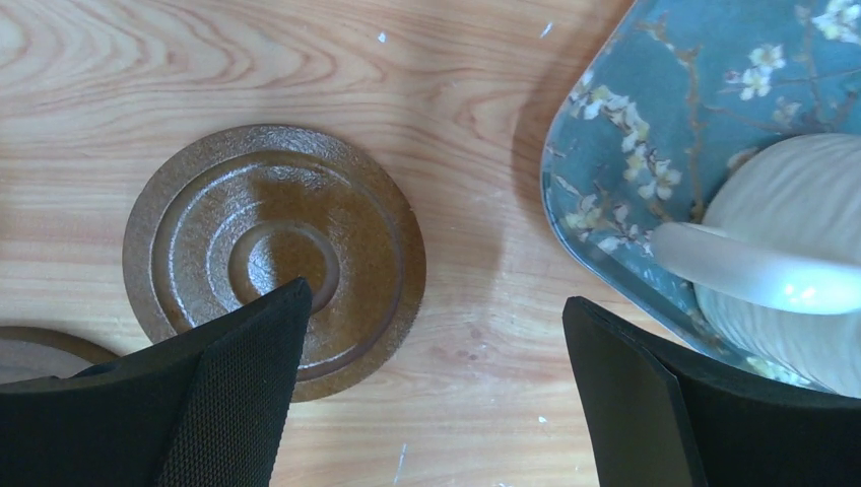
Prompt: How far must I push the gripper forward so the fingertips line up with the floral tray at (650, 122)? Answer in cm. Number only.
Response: 7.6

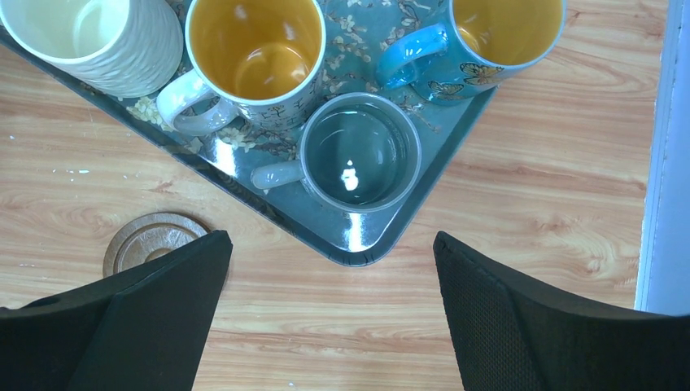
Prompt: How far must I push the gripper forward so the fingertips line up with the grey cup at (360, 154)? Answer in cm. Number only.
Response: 16.9

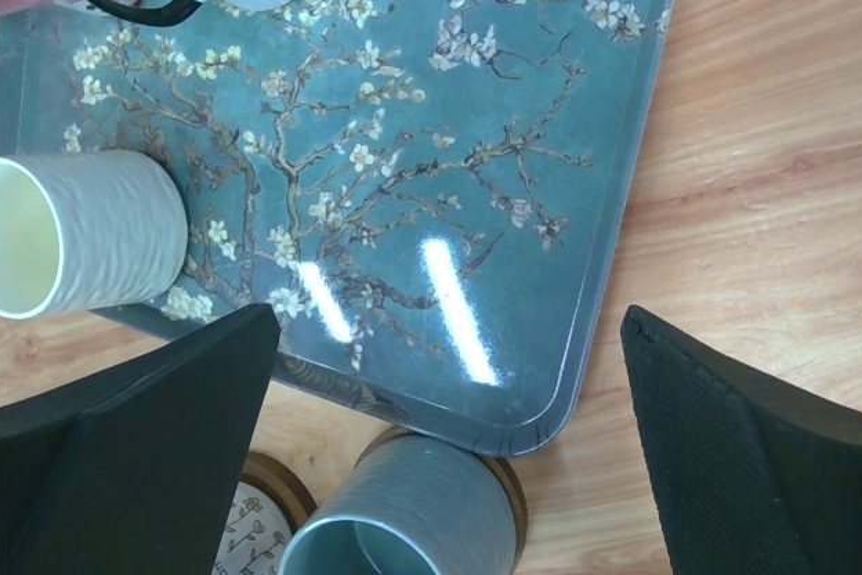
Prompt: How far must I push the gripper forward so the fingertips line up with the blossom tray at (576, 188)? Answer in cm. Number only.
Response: 13.8

